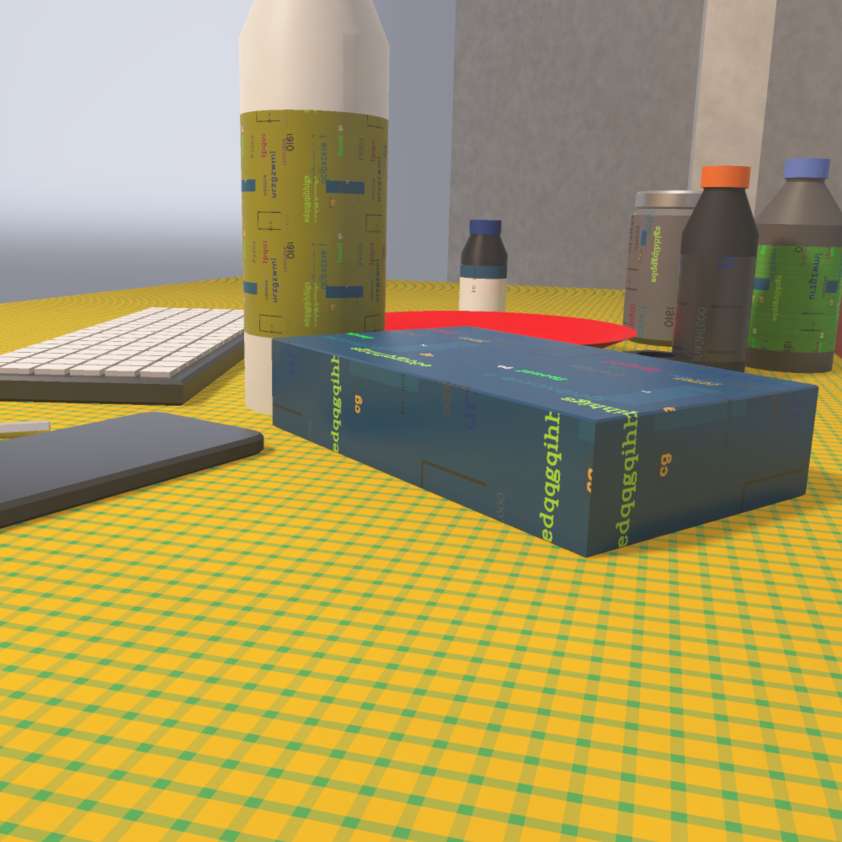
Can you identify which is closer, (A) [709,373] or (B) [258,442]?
(A) [709,373]

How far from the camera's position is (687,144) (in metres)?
4.581

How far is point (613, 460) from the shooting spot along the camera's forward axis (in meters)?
0.271

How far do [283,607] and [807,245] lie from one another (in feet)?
1.715

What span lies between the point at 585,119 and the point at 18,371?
507.0 centimetres

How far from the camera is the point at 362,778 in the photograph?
0.163 m

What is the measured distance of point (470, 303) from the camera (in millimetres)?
834

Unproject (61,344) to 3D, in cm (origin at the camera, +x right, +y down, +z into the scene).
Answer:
(-23.1, -4.9, 57.2)

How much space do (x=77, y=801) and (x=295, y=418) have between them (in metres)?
0.268

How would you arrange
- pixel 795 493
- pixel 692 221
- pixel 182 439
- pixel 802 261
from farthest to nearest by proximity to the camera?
pixel 802 261 → pixel 692 221 → pixel 182 439 → pixel 795 493

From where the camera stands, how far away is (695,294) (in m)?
0.577

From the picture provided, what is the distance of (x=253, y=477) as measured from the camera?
0.348 metres

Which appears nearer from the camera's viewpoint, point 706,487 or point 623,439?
point 623,439

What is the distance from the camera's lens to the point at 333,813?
0.153 m

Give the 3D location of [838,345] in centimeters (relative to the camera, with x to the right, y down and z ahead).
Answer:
(83.8, -15.1, 178.3)

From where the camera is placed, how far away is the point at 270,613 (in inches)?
9.03

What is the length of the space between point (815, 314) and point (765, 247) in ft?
0.195
